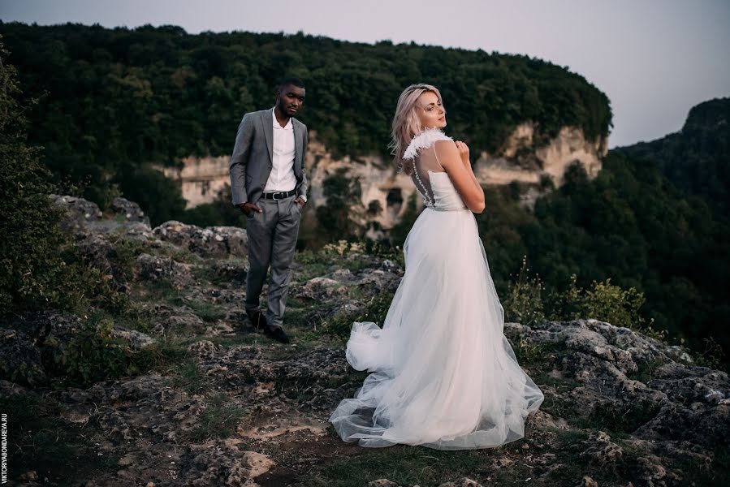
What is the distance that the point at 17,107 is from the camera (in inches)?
191

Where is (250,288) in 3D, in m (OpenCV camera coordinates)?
(-1.04, 0.41, 4.96)

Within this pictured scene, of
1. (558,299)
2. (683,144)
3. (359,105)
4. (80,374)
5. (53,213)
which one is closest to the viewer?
(80,374)

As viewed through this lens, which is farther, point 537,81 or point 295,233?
point 537,81

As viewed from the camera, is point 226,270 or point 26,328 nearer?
point 26,328

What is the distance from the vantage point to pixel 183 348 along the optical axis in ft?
13.7

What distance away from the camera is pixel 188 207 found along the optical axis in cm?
3812

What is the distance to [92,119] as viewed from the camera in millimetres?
36125

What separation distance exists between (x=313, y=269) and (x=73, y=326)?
370 centimetres

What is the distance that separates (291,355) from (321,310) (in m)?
1.18

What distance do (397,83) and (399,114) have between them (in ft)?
162

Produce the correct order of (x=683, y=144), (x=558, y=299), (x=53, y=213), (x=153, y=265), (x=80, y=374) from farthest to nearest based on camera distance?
(x=683, y=144) > (x=558, y=299) > (x=153, y=265) > (x=53, y=213) > (x=80, y=374)

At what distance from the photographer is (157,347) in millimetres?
4016

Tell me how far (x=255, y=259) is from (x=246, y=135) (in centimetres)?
108

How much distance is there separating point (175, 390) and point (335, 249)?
545 centimetres

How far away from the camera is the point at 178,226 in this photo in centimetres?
848

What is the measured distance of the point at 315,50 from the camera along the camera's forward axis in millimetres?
54250

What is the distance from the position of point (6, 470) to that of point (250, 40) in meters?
54.5

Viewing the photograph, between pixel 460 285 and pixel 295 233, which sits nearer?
pixel 460 285

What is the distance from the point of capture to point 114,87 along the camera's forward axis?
37312 mm

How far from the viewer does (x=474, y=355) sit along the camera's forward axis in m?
3.24

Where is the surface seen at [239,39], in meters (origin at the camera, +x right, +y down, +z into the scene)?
(-12.01, -19.49, 52.28)

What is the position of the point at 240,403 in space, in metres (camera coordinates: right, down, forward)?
(-0.80, 1.03, 3.53)
